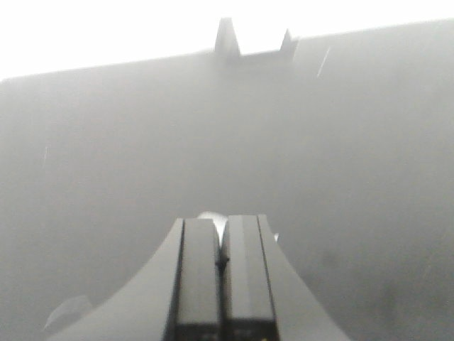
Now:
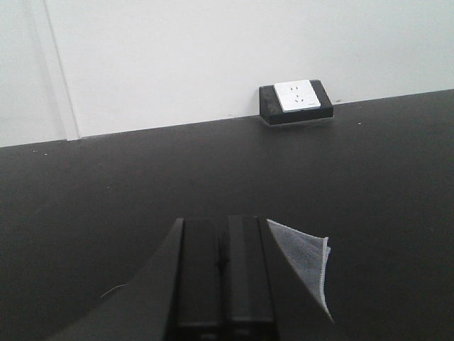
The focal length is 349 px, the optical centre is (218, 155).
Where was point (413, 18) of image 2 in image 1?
out of view
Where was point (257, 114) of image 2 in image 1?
[212, 49]
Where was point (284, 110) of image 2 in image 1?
[242, 53]
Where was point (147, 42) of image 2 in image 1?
out of view
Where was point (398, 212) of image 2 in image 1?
[346, 200]
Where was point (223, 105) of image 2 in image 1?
[174, 40]
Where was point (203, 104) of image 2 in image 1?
[152, 39]
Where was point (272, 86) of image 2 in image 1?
[231, 18]
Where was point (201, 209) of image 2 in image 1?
[152, 195]
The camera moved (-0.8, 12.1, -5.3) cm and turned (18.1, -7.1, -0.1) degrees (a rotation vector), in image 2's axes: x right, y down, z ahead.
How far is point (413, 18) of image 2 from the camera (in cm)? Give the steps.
Match in image 1: out of view, so can't triangulate
Depth ~ 83.0 cm
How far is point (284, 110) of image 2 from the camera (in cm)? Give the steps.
Match in image 1: (242, 53)
Lens distortion: small
Corrected for the turn = (242, 53) rotated by (-18.1, 7.1, 0.1) degrees = (285, 166)
Shift in y = 166 - 110 = 56 px
Pixels from centre = 166 - 155 = 11 px
Depth = (focal length * move down - pixels from centre * move ahead) / shift = (349 * 12.1 - 11 * (-5.3)) / 56 = (4222.9 - (-58.3)) / 56 = 4281.2 / 56 = 76.5 cm
